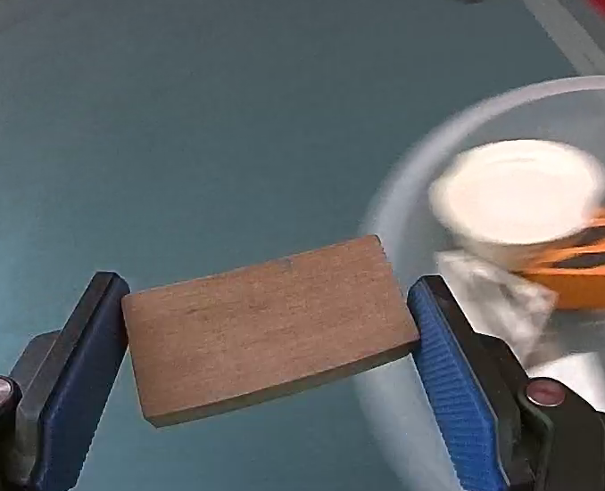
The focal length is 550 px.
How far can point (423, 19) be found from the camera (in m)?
0.36

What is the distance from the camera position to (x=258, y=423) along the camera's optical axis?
0.19 metres

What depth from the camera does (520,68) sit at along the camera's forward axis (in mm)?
304

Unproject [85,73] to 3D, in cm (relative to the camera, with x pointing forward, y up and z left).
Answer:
(38.6, 12.9, 16.9)

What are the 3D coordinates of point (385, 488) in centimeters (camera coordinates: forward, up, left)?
(16.7, -8.1, -2.8)

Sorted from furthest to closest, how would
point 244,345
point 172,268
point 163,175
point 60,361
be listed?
1. point 163,175
2. point 172,268
3. point 244,345
4. point 60,361

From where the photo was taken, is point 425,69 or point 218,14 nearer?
point 425,69

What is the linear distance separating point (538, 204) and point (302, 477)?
12.8cm

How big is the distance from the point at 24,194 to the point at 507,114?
267mm

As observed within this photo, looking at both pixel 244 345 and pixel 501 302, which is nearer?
pixel 244 345

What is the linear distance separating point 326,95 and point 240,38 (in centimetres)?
10.9

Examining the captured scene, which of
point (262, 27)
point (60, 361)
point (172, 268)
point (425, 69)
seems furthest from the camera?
point (262, 27)

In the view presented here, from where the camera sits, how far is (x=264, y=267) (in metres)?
0.12

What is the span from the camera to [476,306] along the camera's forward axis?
0.561 ft

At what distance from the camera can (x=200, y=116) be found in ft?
1.06

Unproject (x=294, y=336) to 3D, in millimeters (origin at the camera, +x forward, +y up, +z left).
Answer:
(112, -19, 1)

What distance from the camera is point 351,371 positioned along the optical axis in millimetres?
112

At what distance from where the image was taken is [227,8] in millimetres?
420

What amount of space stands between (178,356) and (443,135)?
0.516 feet

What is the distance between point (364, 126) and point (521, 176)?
0.11 meters

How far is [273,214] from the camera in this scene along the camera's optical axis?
25.8 centimetres

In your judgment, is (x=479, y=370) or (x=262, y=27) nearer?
(x=479, y=370)

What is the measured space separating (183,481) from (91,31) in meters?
0.41
